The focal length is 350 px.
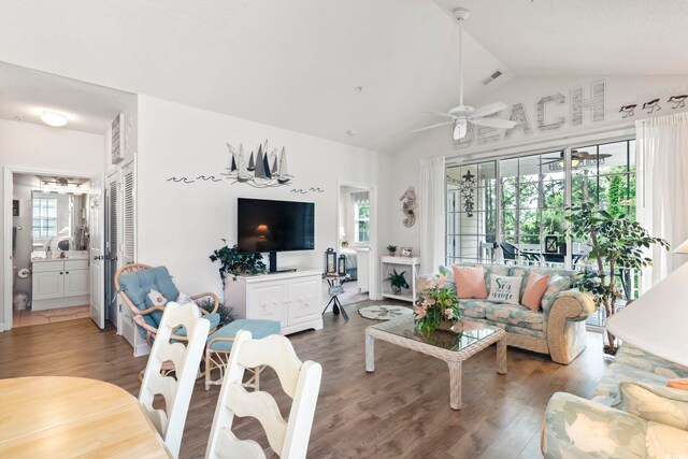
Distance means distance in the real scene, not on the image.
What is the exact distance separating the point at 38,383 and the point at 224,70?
3.31 meters

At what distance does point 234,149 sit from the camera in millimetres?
4562

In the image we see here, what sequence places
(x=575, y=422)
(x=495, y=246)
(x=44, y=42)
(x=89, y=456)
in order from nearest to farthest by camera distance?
(x=89, y=456) → (x=575, y=422) → (x=44, y=42) → (x=495, y=246)

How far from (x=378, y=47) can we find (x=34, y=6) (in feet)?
9.89

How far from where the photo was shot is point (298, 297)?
4484 millimetres

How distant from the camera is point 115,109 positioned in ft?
13.6

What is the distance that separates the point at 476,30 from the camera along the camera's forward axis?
3.86 m

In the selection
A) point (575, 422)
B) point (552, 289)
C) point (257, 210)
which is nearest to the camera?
point (575, 422)

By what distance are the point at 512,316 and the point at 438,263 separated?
2218mm

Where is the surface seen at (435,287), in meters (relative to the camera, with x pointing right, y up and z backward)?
(0.84, -0.53, -3.18)

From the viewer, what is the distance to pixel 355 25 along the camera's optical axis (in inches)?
138

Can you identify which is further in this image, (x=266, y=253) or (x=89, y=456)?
(x=266, y=253)

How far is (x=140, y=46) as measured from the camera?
3.15m

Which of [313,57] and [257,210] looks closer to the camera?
[313,57]

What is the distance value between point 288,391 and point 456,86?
5.28 m

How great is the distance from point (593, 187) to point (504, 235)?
1321 mm

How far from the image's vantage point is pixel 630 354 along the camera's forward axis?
2447 millimetres

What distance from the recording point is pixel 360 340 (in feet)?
13.8

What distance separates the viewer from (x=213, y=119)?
14.3ft

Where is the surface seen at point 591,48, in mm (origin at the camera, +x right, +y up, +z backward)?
(2585, 1884, -3633)

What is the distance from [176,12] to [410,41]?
239cm

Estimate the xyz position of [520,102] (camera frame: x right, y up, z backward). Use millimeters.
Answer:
(2613, 1874, -5145)

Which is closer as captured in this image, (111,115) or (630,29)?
(630,29)
